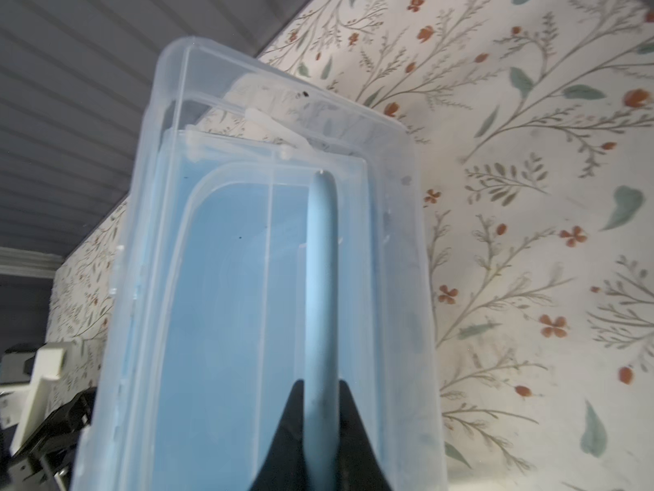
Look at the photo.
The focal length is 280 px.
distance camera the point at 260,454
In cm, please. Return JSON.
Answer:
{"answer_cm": 15.5}
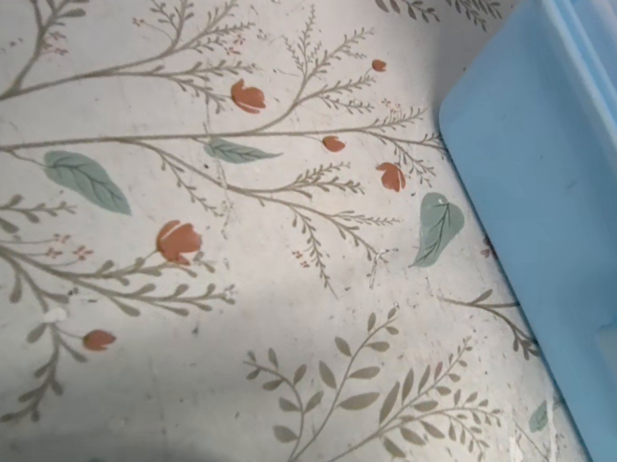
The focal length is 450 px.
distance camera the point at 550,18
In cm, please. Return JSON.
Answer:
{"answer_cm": 11.2}
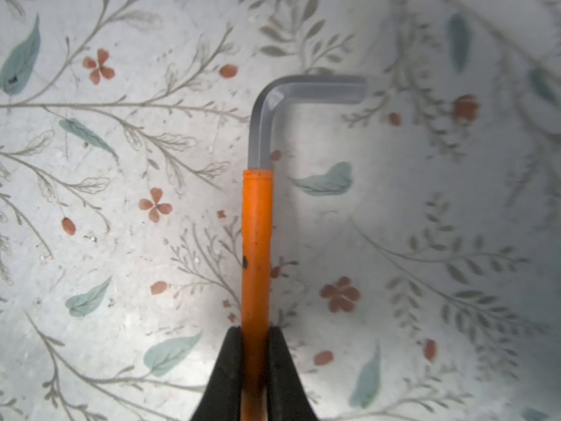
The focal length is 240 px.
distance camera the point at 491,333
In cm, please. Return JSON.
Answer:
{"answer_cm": 12.1}
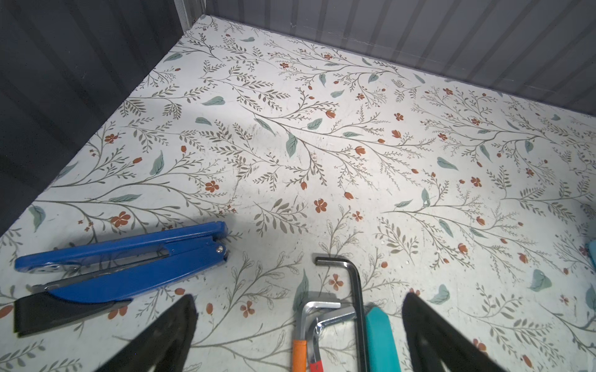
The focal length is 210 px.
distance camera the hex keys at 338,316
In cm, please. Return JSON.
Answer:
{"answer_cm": 18.9}
